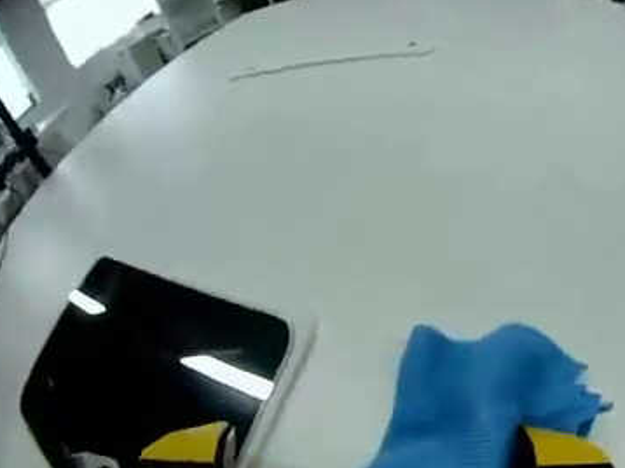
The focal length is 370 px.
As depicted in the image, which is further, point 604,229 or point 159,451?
point 604,229

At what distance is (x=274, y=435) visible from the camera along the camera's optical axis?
0.142 m

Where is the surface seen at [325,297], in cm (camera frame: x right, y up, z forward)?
(0.6, -3.2, 18.4)

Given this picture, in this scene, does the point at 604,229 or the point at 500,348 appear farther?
the point at 604,229

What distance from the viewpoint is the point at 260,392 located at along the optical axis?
0.153 metres

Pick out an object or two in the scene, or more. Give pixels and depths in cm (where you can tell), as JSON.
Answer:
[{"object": "crumpled cloth", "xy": [477, 435], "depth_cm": 9.5}, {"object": "mirror", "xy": [156, 381]}]

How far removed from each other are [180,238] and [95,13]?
5.376 m

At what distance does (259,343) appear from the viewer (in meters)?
0.172

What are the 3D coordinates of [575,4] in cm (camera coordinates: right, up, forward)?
(42.2, 41.1, 41.4)

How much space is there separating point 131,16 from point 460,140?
5.555 meters

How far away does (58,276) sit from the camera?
1.045 feet

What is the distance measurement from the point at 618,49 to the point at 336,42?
0.374 metres

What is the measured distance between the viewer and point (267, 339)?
17.1 centimetres

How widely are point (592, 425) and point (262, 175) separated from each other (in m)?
0.263

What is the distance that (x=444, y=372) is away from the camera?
4.76 inches

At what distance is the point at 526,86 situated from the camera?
260 mm

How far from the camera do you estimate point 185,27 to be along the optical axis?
121.33 inches

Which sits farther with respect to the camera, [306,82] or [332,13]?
[332,13]
